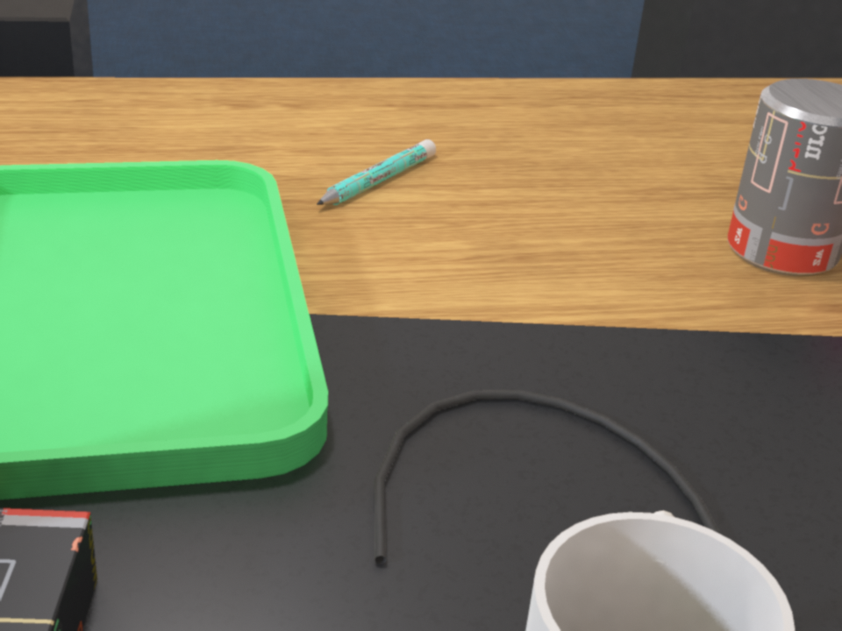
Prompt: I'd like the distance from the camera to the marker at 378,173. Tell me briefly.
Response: Roughly 81.3 cm from the viewpoint.

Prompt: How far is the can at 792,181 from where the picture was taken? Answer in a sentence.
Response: That's 71.4 cm.

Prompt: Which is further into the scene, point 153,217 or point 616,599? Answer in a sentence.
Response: Point 153,217 sits farther back.

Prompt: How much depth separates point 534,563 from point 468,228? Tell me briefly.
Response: 27.1 cm farther.

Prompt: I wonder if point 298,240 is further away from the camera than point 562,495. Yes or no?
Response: yes

